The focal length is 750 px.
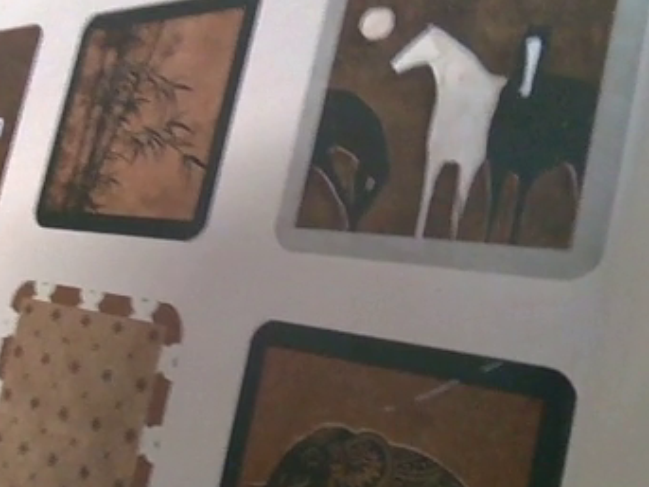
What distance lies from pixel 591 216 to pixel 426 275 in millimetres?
18

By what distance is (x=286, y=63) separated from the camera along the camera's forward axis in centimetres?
10.5

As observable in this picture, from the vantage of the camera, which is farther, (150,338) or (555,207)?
(150,338)

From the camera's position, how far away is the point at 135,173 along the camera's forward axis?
0.375 ft

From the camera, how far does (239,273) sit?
9.9 cm

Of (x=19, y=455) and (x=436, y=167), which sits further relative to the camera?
(x=19, y=455)

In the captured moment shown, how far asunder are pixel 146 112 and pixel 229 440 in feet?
0.18

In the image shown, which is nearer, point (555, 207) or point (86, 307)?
point (555, 207)

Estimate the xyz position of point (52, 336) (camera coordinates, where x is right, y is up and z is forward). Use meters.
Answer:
(-0.044, -0.015, 0.114)

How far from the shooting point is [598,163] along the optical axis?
82 millimetres

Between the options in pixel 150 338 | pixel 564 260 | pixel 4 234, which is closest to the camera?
pixel 564 260

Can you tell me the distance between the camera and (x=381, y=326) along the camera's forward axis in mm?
88

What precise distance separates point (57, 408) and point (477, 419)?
0.06 metres

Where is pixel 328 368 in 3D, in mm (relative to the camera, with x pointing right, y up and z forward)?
(0, -15, 89)

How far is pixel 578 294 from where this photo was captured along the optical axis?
7.9cm

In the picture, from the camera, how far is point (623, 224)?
81 mm

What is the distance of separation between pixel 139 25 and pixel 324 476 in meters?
0.08

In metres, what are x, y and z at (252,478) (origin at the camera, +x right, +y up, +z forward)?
(-0.009, -0.029, 0.090)

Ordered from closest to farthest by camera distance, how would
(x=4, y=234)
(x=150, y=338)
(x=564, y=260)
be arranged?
1. (x=564, y=260)
2. (x=150, y=338)
3. (x=4, y=234)

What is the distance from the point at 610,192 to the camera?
0.265 feet

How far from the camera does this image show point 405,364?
85 mm

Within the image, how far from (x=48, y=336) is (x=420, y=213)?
6.3 cm

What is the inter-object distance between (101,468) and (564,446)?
0.204ft
